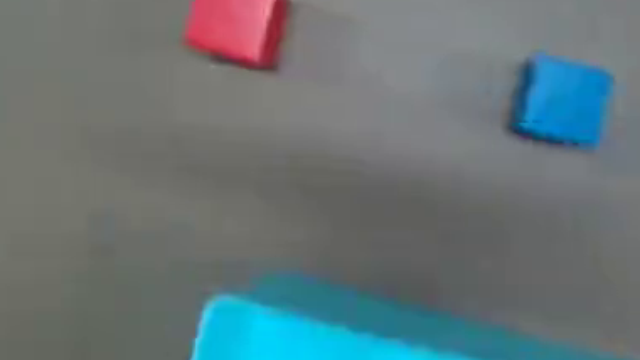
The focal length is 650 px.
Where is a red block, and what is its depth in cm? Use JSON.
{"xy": [236, 17], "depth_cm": 40.1}
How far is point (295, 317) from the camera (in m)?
0.37
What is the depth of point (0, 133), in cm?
45.5
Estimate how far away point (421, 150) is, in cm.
45.7
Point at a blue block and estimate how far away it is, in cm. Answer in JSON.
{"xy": [563, 100], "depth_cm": 40.4}
